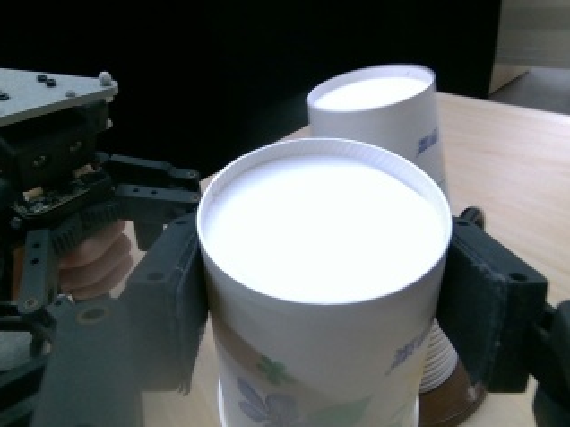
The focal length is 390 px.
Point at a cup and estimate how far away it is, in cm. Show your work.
Pixel: (323, 219)
Endpoints: (208, 284), (440, 284)
Apparent size = 440 − 208 = 232 px
Physical size ≈ 4.7 cm
Depth = focal length × physical size / apparent size = 390 × 4.7 / 232 = 7.9 cm
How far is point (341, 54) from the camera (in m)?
0.967
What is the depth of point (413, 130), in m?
0.149
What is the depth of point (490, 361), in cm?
7.6
